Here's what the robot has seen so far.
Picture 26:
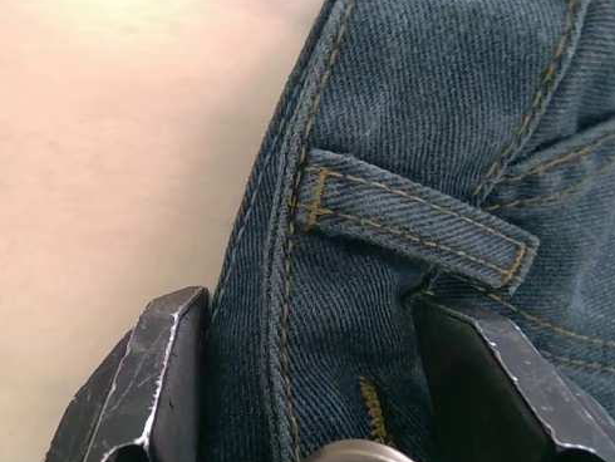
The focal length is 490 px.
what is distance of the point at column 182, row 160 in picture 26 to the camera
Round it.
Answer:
11 centimetres
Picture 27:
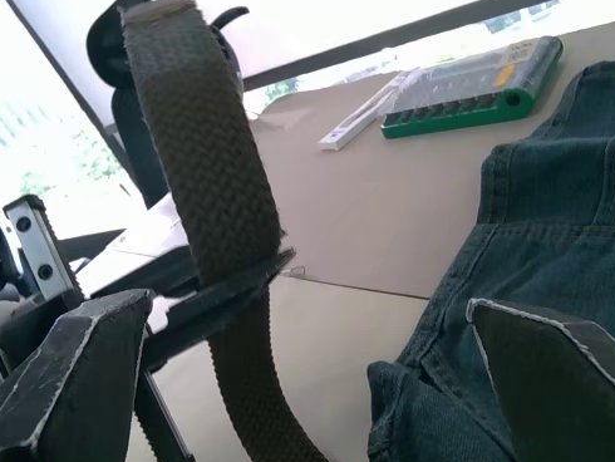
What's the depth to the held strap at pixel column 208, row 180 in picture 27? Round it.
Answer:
14 centimetres
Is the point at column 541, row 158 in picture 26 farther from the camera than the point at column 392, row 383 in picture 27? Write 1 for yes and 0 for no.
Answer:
0
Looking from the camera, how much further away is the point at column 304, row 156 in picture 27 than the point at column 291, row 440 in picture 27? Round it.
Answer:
41 centimetres
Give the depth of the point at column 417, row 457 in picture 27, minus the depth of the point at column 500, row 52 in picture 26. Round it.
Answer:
10 centimetres
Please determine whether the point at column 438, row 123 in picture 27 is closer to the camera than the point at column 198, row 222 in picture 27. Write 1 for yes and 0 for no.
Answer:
0
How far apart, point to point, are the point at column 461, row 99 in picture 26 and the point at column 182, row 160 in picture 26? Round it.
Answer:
6 centimetres
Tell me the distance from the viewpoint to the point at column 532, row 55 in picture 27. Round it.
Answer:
48 centimetres
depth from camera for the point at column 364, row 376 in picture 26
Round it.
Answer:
9 centimetres
